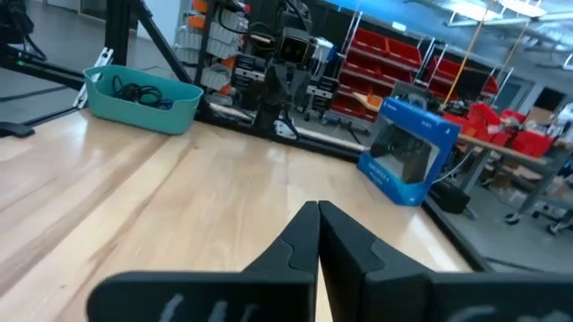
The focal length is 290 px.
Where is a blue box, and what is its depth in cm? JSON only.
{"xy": [414, 137], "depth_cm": 55.3}
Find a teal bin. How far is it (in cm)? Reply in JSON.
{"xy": [172, 121], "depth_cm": 53.8}
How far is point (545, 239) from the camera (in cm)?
274.9
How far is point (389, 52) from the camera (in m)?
3.680
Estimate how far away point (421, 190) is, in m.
0.565
